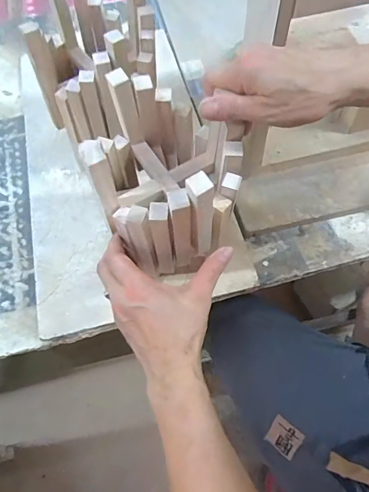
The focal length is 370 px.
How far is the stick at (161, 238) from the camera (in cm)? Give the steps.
Edge pixels: (157, 202), (164, 274)
Real span: about 7.9 cm
Span in the image = sqrt((164 - 157)^2 + (274 - 202)^2) = 72 px
Distance from the camera = focal length * real span / span in the image = 370 * 7.9 / 72 = 40.6 cm
